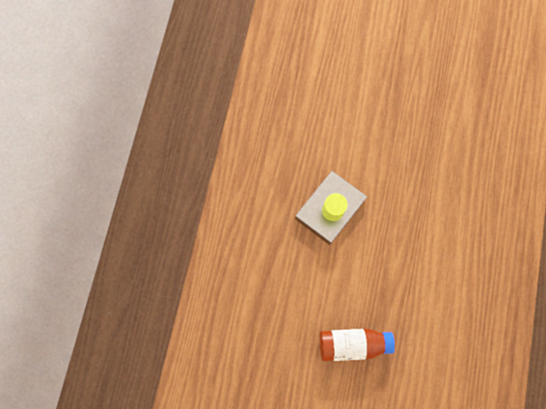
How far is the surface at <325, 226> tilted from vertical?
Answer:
90°
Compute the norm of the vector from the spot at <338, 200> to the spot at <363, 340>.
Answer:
20.5 centimeters
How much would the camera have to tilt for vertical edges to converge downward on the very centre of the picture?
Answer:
17°
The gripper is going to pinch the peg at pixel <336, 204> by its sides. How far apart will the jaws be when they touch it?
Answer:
3.4 centimeters
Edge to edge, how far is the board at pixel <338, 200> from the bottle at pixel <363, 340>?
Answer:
13.1 centimeters
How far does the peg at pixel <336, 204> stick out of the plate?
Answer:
3.1 centimeters
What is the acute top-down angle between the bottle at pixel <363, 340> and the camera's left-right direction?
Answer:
3°
